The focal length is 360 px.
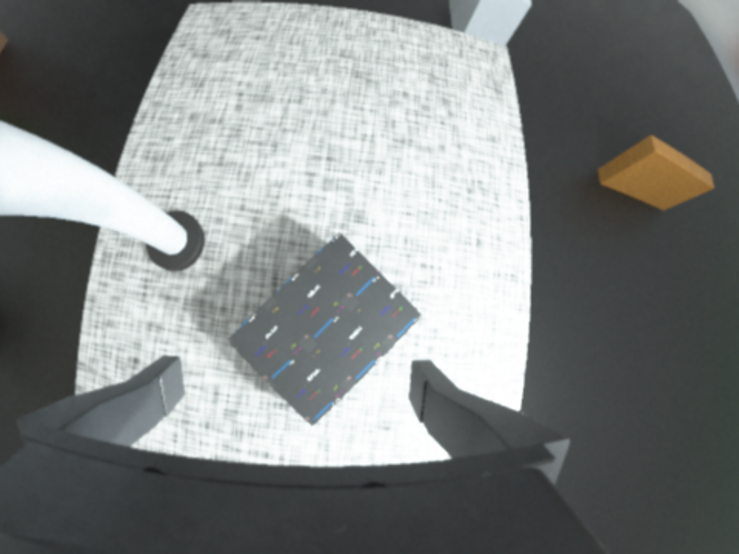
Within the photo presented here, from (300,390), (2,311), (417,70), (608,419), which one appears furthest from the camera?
(608,419)

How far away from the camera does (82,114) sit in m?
1.07

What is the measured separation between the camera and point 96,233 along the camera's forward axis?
3.325 feet

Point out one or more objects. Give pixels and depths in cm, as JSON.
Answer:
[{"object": "box", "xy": [325, 328], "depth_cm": 40.3}]

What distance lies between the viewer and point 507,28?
1.19 meters

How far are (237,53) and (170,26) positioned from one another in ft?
4.01

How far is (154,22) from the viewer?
1.19 meters

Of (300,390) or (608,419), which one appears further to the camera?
(608,419)

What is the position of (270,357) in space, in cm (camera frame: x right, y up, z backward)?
(-11.2, -9.3, -38.7)

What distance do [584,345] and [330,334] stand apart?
1.27 metres

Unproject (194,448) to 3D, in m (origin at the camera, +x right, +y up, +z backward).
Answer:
(-0.244, -0.249, -0.424)

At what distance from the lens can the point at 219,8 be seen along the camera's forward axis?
0.55 metres

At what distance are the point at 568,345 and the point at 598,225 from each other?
0.56m

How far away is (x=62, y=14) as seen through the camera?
1121 millimetres

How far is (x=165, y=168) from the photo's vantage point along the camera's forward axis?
48.2cm

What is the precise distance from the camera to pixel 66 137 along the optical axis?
1.04m

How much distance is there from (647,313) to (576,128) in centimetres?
93.7

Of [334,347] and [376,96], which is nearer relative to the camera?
[334,347]
